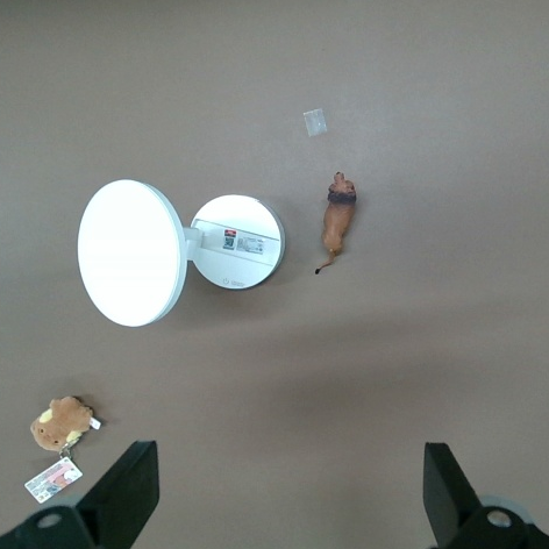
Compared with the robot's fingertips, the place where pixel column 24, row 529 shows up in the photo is lower.
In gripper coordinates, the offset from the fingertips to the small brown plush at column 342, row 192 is 3 centimetres right, 13 centimetres up and 35 centimetres forward.
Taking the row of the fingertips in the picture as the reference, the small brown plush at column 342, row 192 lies above it.
